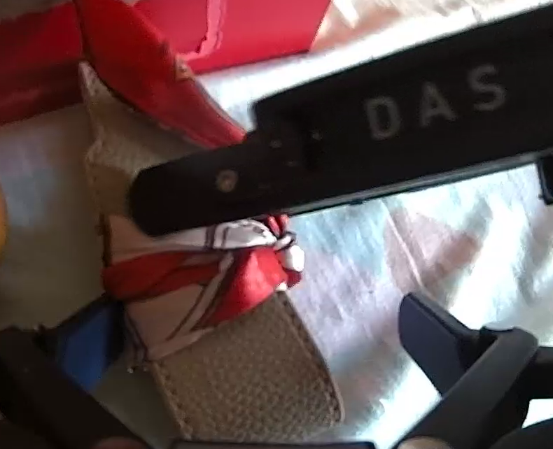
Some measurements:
[request] Can you tell how far the surface at (246, 413) is from the camera? Use a full sentence.
[reply] From where the picture was taken, the surface at (246, 413) is about 0.134 meters away.
[request] Can you tell how far the surface at (470, 166) is from the camera? Use a full sentence.
[reply] From where the picture was taken, the surface at (470, 166) is about 0.064 meters away.
[request] Can you tell how far the surface at (173, 335) is from the camera? Use a full sentence.
[reply] From where the picture was taken, the surface at (173, 335) is about 0.132 meters away.
[request] Can you tell how far the surface at (443, 59) is from the camera? Use a full sentence.
[reply] From where the picture was taken, the surface at (443, 59) is about 0.063 meters away.
[request] Can you tell how far the surface at (30, 164) is from the camera? Use a full sentence.
[reply] From where the picture was taken, the surface at (30, 164) is about 0.166 meters away.
[request] Can you tell how far the surface at (262, 86) is from the camera? Use a full sentence.
[reply] From where the picture was taken, the surface at (262, 86) is about 0.198 meters away.
